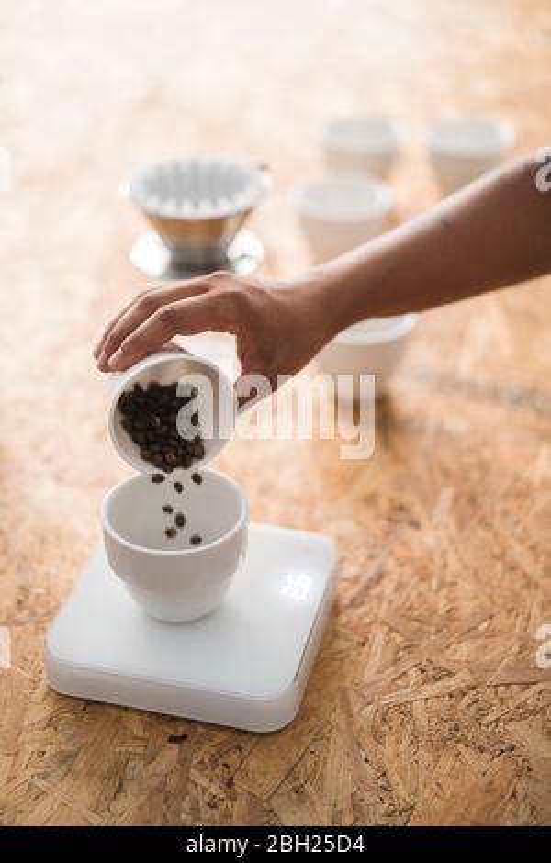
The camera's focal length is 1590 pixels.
How much distance separates the camera from the white scale platform? No need to be exact.
Answer: 917 millimetres
Please work out how wide the pour-over coffee dripper is. No need to be exact.
Answer: 118 millimetres
Along whichever side is longest, how long is the white scale platform? No need to be exact.
Answer: 165 millimetres
What's the distance from my viewpoint to the pour-over coffee dripper? No need to be exact.
Answer: 1190 millimetres
